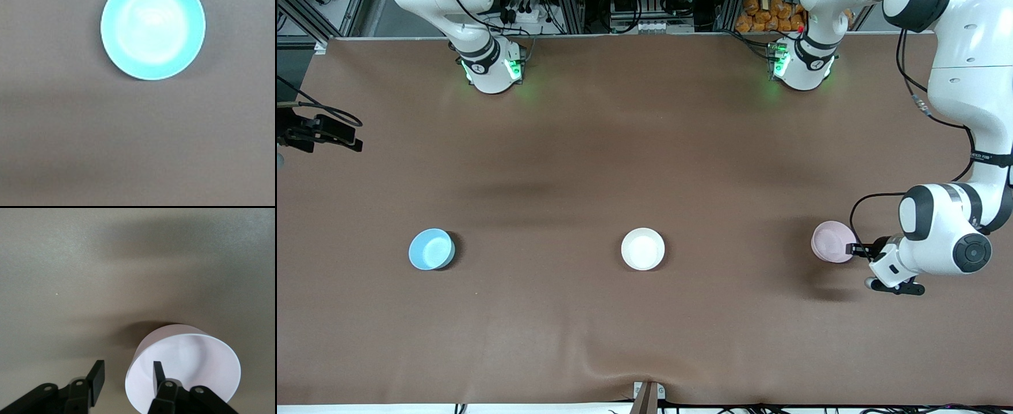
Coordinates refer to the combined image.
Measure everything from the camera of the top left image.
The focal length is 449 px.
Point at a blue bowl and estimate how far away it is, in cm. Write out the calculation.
Position in the image: (154, 25)
Endpoints: (105, 50), (200, 3)
Span in pixels = √((200 − 105)² + (50 − 3)²) = 106 px
Real span ≈ 12.4 cm
Distance from the camera = focal length × real span / span in pixels = 449 × 12.4 / 106 = 52.5 cm
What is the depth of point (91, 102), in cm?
57.6
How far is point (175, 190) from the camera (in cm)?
60.0
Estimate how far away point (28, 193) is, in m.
0.609
